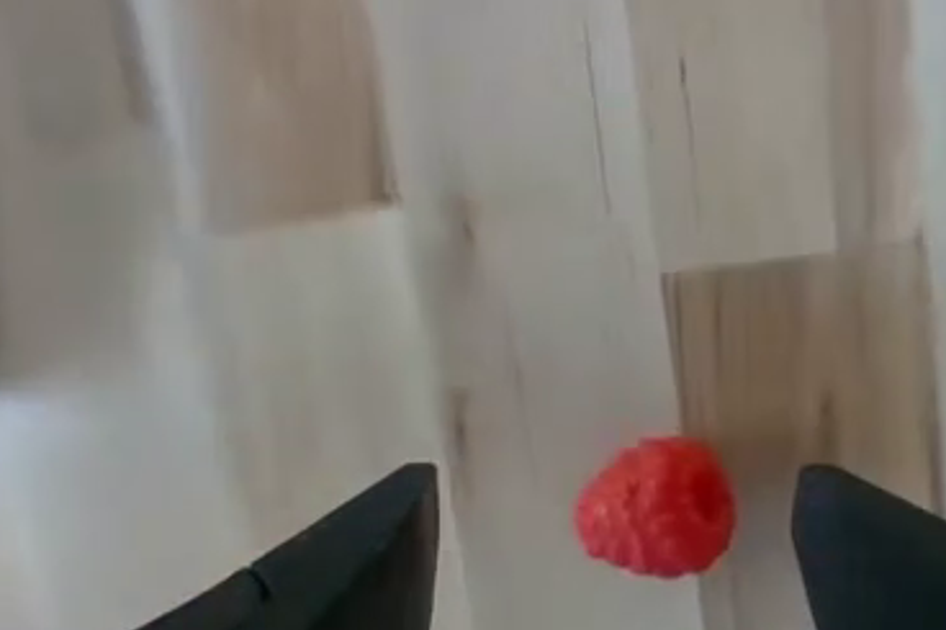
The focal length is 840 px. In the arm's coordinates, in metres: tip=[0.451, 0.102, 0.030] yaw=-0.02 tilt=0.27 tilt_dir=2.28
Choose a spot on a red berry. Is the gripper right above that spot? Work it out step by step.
Red berry: at (659, 505)
Where the gripper would land: (651, 457)
Gap right in the picture ≈ 0.001 m
Gap up in the picture ≈ -0.007 m
Picture right, in the arm's axes = (cos(yaw), sin(yaw)) = (cos(-0.02), sin(-0.02)) = (1.000, -0.020)
Picture up, in the arm's axes = (-sin(yaw), cos(yaw)) = (0.020, 1.000)
Move = gap right · picture right + gap up · picture up = 0.001 · (1.000, -0.020) + (-0.007) · (0.020, 1.000) = (0.001, -0.007) m
Target = tip + move = (0.451, 0.102) + (0.001, -0.007) = (0.452, 0.095) m
Length of the move = √(0.001² + (-0.007)²) = 0.007 m
Lined up (within 0.02 m)? 0.007 < 0.02, so yes
